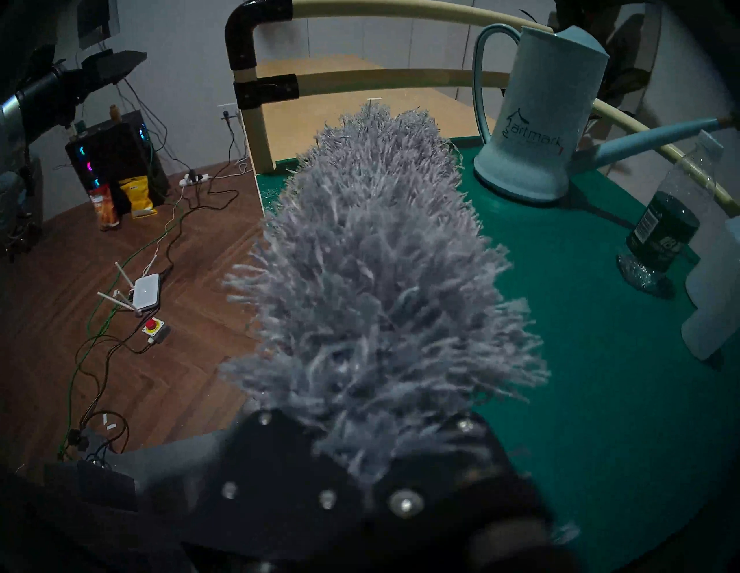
Pixel (171, 126) sits sixty-nine inches from the camera.
Looking at pixel (562, 105) and the shelf at (600, 360), the one further back is pixel (562, 105).
The distance from the camera to pixel (466, 118) is twenty-six inches.
The camera is separated from pixel (248, 54) by eleven inches.
The distance between the lens and pixel (262, 46) is sixty-four inches.
In this image, the depth of pixel (102, 155) is roughly fifty-four inches.
The estimated distance from pixel (102, 155) to pixel (171, 126) is twenty-three inches.
